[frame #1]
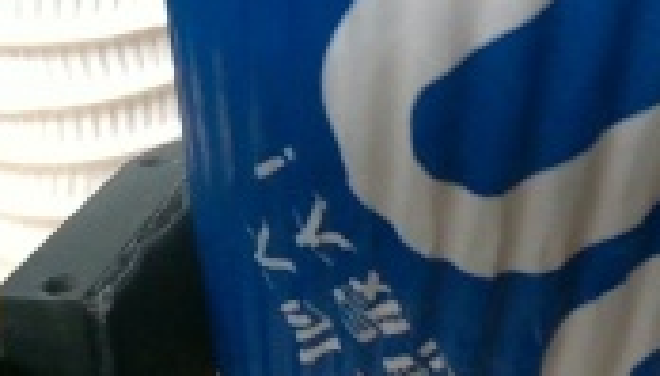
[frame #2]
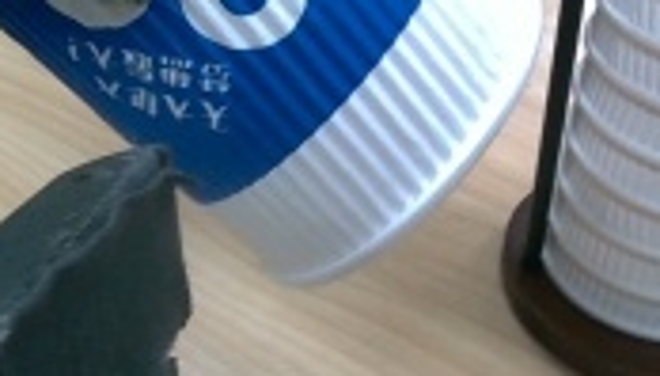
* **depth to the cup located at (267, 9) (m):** 0.125
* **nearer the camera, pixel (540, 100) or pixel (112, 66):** pixel (112, 66)
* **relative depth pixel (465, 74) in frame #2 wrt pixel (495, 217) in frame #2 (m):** -0.176
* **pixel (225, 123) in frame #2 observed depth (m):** 0.132
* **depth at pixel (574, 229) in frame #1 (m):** 0.051
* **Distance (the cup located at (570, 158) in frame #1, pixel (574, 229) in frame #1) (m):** 0.005
